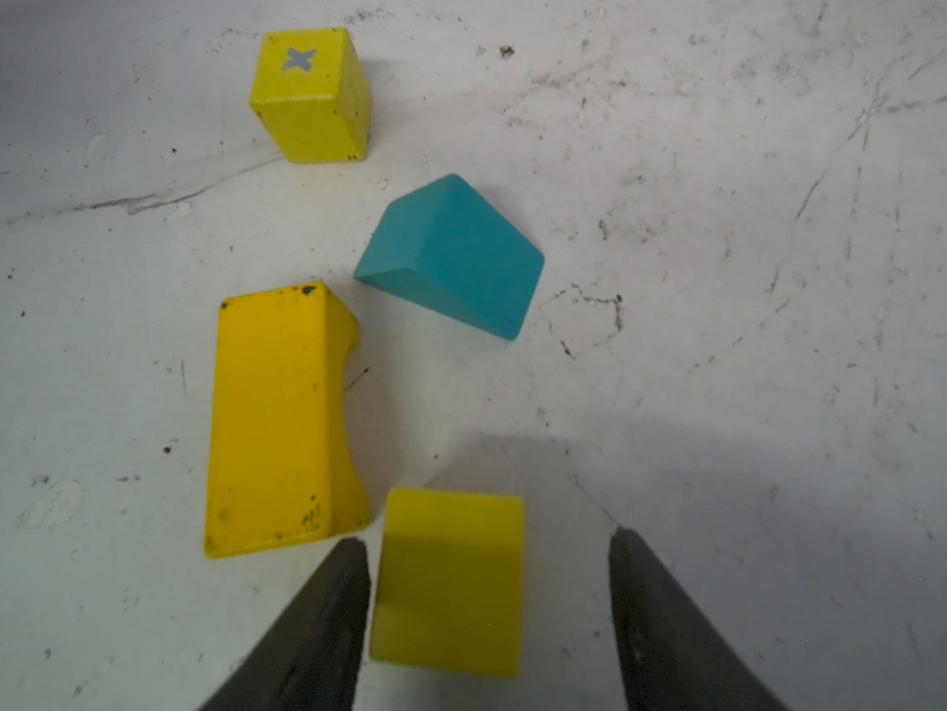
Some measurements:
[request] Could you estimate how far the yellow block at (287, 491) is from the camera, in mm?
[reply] The camera is 101 millimeters from the yellow block at (287, 491).
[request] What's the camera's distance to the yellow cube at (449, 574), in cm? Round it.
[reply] Estimated at 9 centimeters.
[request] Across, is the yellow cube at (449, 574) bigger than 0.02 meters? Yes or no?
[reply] Yes
